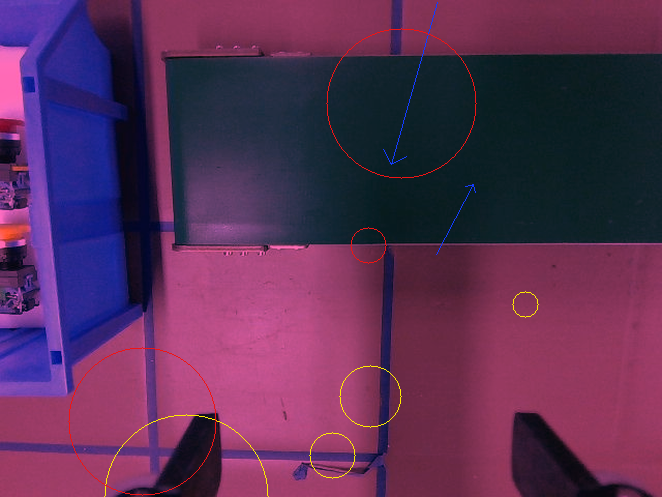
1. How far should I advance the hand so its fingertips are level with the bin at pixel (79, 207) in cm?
23.2
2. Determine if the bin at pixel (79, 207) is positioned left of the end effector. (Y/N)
Y.
